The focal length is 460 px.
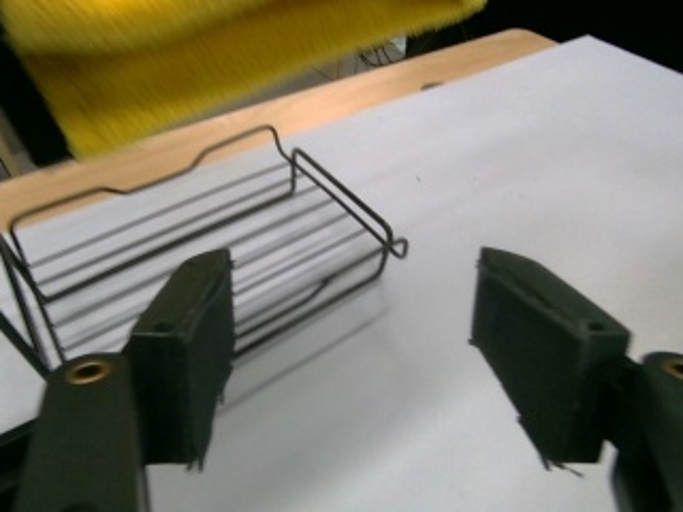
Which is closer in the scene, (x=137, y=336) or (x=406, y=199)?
(x=137, y=336)

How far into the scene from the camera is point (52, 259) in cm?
31.3

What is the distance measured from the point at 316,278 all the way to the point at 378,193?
0.107 metres

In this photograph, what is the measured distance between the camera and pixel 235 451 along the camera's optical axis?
0.236m

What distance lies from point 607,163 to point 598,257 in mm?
132

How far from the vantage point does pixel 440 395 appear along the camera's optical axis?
268 millimetres

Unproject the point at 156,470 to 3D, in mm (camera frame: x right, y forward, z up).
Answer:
(-93, 226, -108)

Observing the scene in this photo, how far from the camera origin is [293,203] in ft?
1.219

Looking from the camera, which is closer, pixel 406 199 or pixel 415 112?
pixel 406 199

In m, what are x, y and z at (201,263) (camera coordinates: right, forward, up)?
(-0.028, 0.090, -0.001)

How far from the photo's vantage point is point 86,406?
5.9 centimetres

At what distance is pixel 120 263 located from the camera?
316 millimetres

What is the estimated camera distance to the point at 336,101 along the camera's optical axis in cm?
52.0

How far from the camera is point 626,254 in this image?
14.12 inches

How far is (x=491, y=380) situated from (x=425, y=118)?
0.289 meters

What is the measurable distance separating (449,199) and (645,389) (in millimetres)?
335

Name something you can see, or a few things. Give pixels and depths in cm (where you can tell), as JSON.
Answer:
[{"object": "towel", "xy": [225, 54]}, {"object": "rack", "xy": [178, 235], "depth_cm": 33.8}]
